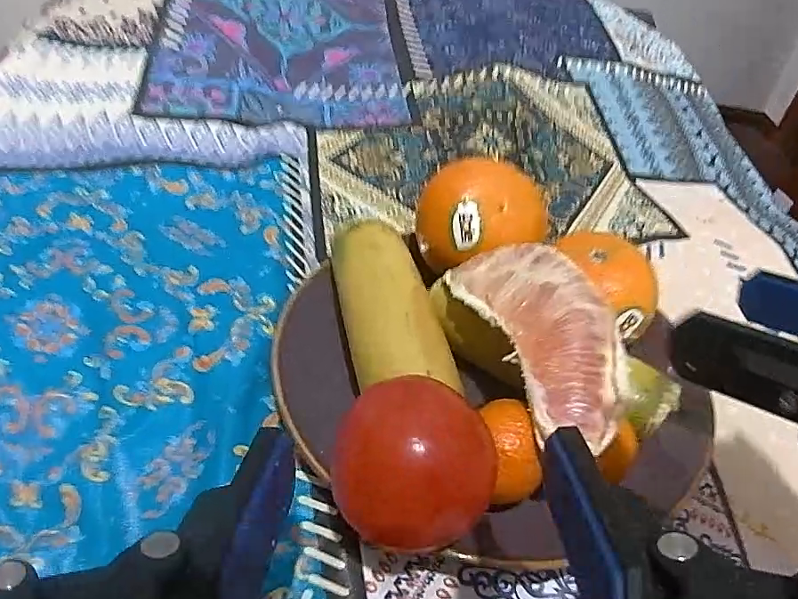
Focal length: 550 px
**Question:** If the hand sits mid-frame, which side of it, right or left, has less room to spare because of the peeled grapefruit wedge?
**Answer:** right

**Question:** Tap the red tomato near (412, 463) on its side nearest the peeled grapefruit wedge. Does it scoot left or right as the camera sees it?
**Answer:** left

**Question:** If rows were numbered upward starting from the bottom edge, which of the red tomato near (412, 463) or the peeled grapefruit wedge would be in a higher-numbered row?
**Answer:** the peeled grapefruit wedge

